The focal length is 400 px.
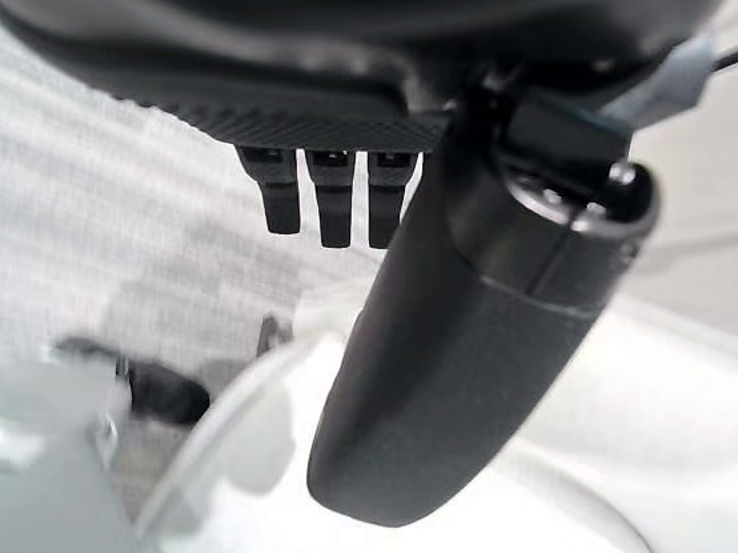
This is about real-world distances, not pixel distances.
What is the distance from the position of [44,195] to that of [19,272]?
0.351ft

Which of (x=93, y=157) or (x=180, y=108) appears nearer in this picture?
(x=180, y=108)

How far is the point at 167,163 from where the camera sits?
61.4cm

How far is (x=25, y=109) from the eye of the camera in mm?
543

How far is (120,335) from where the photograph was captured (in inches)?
22.28

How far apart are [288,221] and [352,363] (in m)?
0.115

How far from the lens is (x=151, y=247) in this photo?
1.950 ft

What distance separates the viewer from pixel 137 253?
586 mm

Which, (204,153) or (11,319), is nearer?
(11,319)

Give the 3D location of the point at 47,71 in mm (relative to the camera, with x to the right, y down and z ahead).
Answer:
(-440, -280, 559)

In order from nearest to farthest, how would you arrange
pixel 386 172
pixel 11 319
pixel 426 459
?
1. pixel 426 459
2. pixel 386 172
3. pixel 11 319

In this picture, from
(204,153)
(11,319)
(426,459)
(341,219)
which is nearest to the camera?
(426,459)

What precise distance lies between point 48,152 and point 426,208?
0.680 m

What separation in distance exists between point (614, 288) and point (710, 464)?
213 mm

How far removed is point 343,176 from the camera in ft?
0.482

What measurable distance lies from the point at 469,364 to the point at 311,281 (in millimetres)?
652

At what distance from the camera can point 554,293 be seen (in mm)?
51

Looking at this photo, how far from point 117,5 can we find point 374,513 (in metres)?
0.087

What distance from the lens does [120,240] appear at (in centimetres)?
57.8

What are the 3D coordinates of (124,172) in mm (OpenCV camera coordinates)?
(-352, -150, 588)

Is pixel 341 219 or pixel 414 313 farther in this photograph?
pixel 341 219

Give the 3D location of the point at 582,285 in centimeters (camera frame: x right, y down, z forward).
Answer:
(2.7, 0.1, 5.0)

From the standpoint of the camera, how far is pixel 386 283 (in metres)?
0.062
